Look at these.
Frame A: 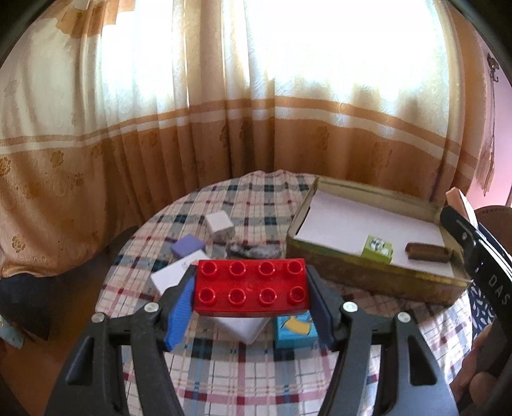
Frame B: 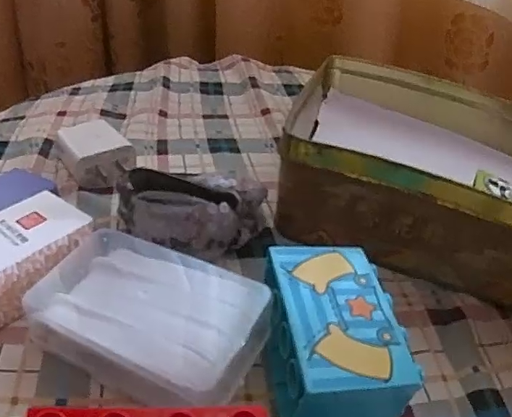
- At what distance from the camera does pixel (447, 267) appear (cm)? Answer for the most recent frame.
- 20.0 centimetres
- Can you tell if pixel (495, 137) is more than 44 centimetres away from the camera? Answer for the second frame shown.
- no
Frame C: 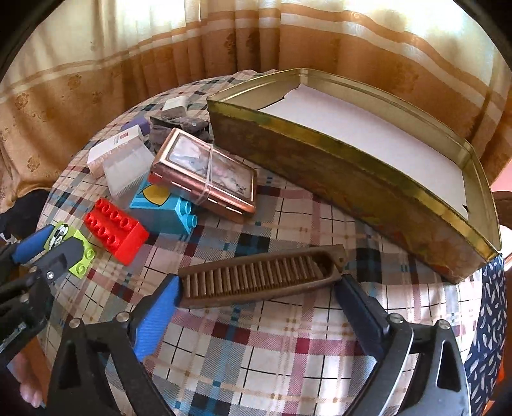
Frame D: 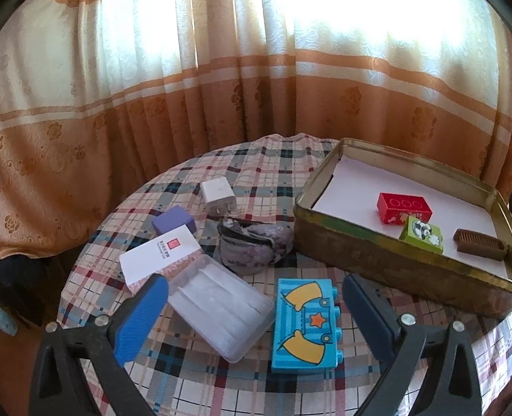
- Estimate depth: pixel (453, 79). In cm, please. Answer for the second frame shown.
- 50.3 centimetres
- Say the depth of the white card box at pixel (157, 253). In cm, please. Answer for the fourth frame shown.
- 17.0 centimetres
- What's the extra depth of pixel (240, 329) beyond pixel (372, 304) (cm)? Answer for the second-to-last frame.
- 2.5 centimetres
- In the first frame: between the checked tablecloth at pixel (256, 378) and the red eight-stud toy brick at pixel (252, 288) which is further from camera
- the checked tablecloth
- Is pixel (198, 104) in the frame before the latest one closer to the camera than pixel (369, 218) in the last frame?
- no
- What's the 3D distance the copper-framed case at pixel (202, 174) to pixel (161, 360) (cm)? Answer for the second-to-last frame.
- 11.5 centimetres
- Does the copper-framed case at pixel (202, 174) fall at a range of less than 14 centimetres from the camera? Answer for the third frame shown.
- yes
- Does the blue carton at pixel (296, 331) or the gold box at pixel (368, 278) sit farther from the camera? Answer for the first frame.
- the gold box
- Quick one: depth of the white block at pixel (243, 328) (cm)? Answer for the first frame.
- 16.4 centimetres
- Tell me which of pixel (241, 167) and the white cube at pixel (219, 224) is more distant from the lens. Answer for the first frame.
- pixel (241, 167)
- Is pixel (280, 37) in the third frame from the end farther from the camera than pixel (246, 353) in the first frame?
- yes
